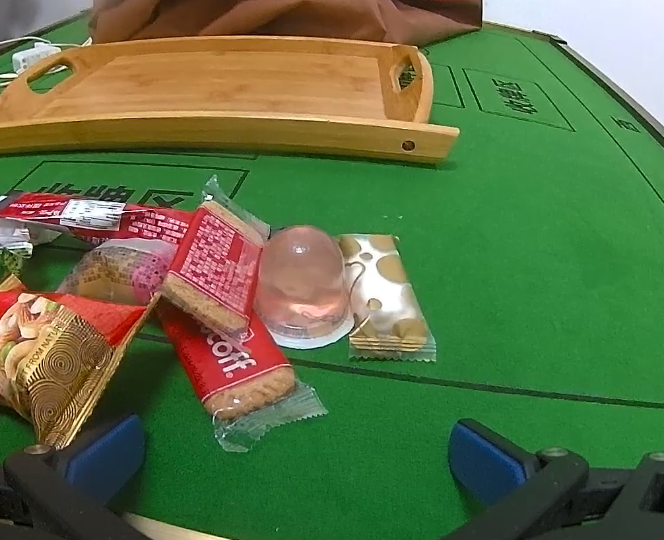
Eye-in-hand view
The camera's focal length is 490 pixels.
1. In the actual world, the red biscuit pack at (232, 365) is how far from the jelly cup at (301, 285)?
1.5 in.
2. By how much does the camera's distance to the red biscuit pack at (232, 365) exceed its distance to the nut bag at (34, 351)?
1.6 in.
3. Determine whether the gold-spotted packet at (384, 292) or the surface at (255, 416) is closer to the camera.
The surface at (255, 416).
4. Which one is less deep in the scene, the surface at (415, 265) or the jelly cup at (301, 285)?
The jelly cup at (301, 285).
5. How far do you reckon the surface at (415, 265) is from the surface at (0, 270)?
7.6 in.
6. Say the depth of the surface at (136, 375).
6.7 in.
